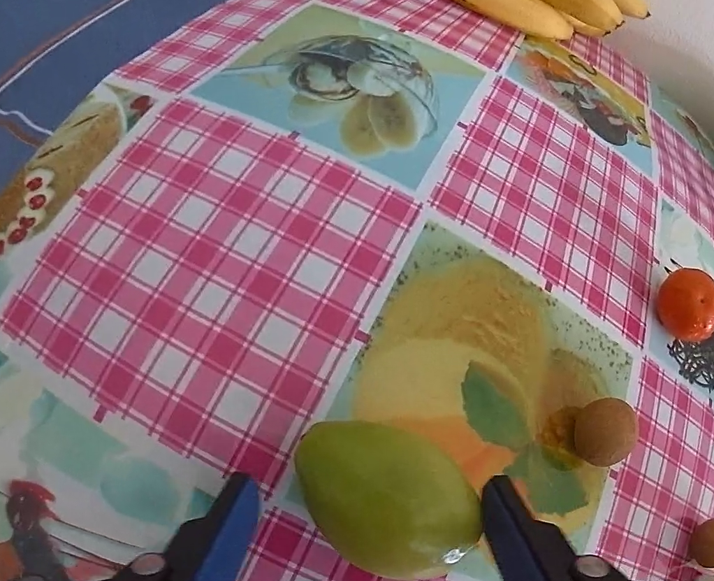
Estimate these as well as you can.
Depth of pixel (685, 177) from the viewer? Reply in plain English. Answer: That's 0.248 m.
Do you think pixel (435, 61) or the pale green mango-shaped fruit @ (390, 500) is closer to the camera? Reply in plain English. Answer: The closer one is the pale green mango-shaped fruit @ (390, 500).
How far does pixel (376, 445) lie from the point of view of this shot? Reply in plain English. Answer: The camera is 0.101 m from pixel (376, 445).
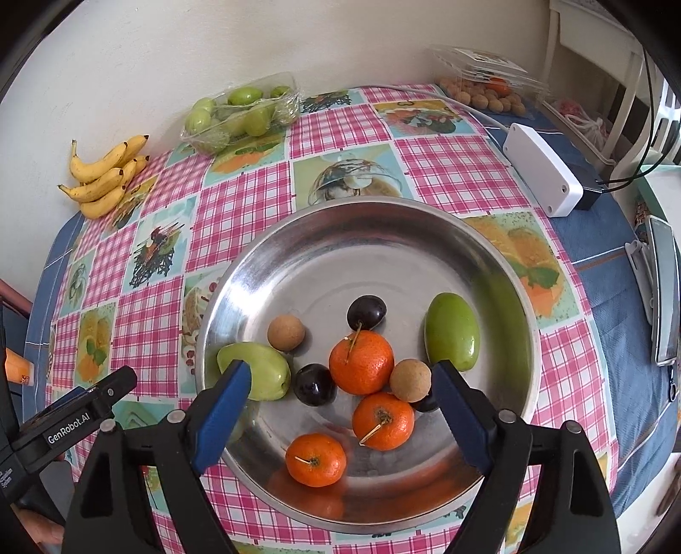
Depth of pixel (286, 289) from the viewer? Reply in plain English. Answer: That's 0.210 m.
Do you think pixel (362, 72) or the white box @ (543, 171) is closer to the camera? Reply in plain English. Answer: The closer one is the white box @ (543, 171).
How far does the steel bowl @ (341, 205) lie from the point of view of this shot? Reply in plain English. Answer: The camera is 0.197 m from the steel bowl @ (341, 205).
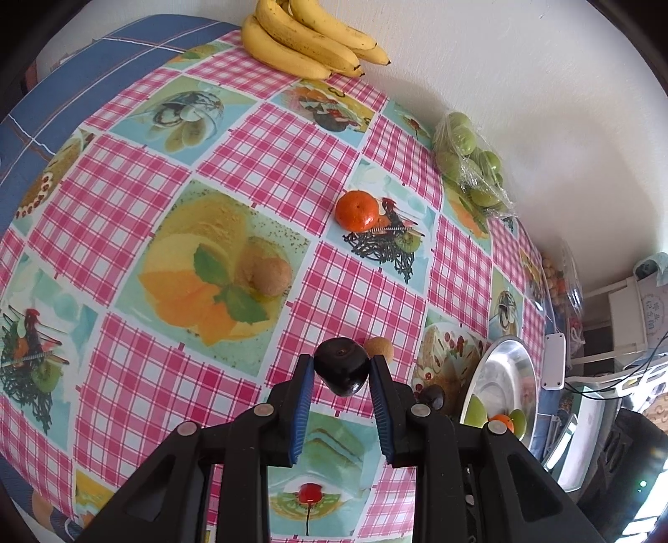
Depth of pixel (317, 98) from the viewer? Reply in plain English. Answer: That's 0.254 m.
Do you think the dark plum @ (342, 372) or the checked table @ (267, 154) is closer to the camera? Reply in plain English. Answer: The closer one is the dark plum.
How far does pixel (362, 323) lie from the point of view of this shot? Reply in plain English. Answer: The camera is 0.212 m from pixel (362, 323).
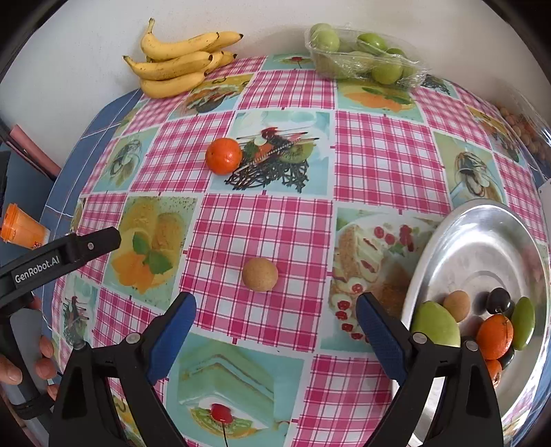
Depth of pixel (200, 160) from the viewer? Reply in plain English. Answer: That's 0.220 m.
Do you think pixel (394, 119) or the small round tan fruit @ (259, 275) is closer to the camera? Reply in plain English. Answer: The closer one is the small round tan fruit @ (259, 275).
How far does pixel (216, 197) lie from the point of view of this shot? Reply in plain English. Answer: The camera is 0.198 m from pixel (216, 197).
